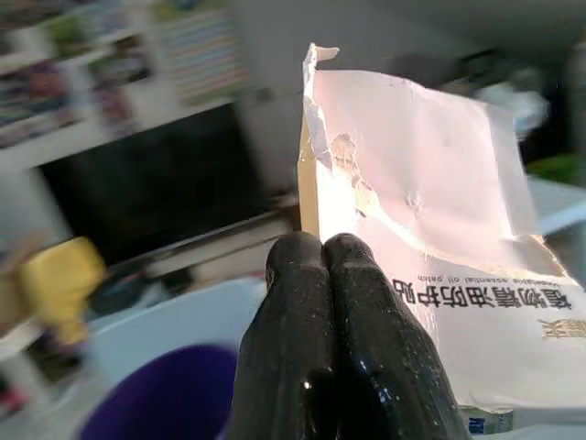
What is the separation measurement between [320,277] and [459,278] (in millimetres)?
76

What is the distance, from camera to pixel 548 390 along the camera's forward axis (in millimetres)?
99

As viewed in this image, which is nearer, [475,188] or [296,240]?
[296,240]

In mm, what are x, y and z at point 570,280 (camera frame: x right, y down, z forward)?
(98, 22, 133)

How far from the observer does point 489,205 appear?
0.522ft

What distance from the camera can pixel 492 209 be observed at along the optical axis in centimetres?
15.9

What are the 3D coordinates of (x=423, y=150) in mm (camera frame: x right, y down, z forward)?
(54, -28, 158)

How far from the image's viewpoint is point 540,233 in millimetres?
155

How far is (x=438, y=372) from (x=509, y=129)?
0.16 meters

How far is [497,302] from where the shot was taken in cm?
12.0

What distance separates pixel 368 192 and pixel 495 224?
5.9cm

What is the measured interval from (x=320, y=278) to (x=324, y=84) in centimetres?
10.6

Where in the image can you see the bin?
(174, 393)

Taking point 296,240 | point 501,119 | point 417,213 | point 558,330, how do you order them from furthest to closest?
point 501,119 → point 417,213 → point 558,330 → point 296,240

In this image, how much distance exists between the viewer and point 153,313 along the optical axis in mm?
802

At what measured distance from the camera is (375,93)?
0.16m

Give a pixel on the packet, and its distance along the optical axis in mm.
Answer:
[430, 238], 138 mm

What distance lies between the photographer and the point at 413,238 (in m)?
0.14

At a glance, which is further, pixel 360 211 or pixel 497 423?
pixel 360 211
